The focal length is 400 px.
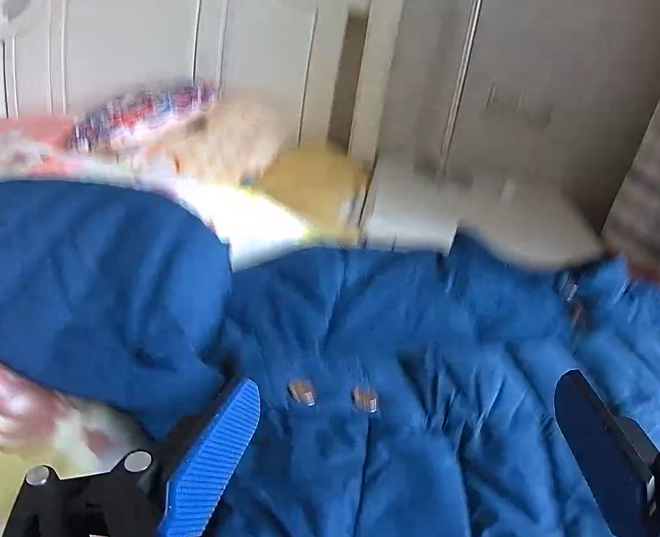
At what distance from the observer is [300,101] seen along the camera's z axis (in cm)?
93.5

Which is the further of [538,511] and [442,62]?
[442,62]

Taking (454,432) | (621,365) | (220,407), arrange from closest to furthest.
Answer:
(220,407) < (454,432) < (621,365)

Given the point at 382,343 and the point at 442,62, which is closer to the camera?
the point at 382,343

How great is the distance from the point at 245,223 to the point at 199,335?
16.9 centimetres

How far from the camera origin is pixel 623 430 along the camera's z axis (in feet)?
0.23

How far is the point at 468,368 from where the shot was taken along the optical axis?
9.37 inches

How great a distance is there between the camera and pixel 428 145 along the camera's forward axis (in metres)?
0.96

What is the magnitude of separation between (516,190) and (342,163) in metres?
0.43

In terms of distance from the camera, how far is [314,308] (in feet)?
0.90

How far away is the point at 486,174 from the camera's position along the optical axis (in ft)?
3.11

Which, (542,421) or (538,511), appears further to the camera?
(542,421)

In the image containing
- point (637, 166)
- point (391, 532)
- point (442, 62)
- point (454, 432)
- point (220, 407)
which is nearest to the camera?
point (220, 407)

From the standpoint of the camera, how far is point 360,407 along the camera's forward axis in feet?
0.70

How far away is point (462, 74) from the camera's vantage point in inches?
32.96

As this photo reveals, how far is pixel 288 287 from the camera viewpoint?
28.8cm

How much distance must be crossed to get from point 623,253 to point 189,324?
866mm

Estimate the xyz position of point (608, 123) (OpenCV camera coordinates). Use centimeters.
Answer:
(71.7, -39.7, 82.6)

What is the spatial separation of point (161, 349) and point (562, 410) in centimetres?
17.9

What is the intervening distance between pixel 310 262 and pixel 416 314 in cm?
9.2

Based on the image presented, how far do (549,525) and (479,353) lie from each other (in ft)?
0.41

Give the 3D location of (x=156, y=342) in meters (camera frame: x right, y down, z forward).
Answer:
(-0.091, 0.037, 0.191)

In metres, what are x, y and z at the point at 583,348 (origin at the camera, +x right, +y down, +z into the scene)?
(0.185, 0.061, 0.250)
